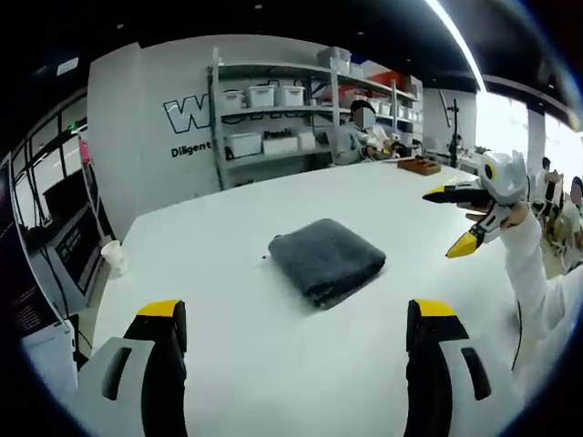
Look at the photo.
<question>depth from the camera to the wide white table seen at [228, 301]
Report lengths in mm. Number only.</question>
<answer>328</answer>
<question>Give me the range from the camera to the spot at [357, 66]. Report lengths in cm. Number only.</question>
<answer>221</answer>
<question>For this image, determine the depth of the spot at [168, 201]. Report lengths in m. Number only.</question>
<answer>2.17</answer>
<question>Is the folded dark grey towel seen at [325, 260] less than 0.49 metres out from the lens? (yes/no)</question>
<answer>Yes.</answer>
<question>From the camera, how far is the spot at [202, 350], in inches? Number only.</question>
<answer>9</answer>
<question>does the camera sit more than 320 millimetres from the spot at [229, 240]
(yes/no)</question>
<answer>Yes.</answer>
